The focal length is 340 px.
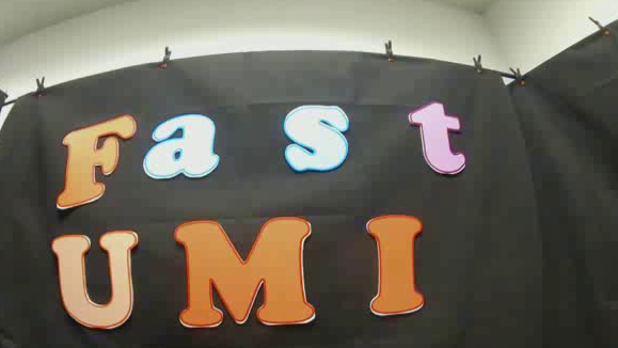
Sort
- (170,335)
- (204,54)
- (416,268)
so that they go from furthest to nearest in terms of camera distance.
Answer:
(204,54)
(416,268)
(170,335)

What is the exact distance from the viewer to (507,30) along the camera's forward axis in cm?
148.5

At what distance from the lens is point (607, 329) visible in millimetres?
652

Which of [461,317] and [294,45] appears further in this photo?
[294,45]

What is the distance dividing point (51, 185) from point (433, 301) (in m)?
1.313

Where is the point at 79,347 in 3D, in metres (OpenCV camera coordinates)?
(-0.732, 0.541, 0.748)

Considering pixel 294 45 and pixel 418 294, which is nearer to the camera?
pixel 418 294

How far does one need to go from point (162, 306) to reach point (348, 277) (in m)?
0.538

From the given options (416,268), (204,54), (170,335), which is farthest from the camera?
(204,54)

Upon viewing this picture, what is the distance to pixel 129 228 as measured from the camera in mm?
888

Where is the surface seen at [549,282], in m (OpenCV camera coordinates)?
(0.848, 0.380, 0.935)

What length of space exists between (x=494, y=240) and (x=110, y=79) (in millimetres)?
1506

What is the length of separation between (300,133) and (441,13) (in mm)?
1262

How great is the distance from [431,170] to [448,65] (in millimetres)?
586

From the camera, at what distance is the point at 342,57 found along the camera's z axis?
1219mm

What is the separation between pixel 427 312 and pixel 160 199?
2.888ft

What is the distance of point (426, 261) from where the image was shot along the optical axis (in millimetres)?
963

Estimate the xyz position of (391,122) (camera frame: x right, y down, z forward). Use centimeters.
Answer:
(26.8, -20.9, 113.0)

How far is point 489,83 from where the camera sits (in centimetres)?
128.0

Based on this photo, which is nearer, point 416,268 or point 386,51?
point 416,268

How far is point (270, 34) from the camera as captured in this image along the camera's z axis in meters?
1.331

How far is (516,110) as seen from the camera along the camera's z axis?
124.6 centimetres

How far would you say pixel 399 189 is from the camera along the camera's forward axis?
1.037 meters
